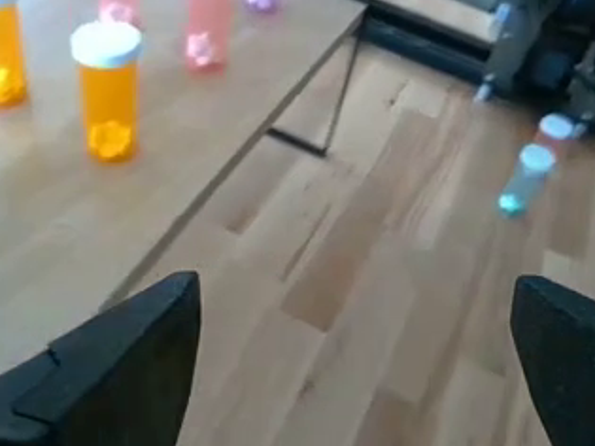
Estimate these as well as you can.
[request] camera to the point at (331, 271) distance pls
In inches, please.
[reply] 18.1
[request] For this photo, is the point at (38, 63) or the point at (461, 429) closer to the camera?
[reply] point at (38, 63)
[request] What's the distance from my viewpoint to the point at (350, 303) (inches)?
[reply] 17.5
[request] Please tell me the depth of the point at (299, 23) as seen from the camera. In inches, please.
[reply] 15.9
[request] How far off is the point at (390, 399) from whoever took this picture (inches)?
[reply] 15.6
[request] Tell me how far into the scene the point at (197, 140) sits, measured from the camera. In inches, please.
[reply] 12.2
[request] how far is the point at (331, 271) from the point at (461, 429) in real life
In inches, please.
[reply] 5.6
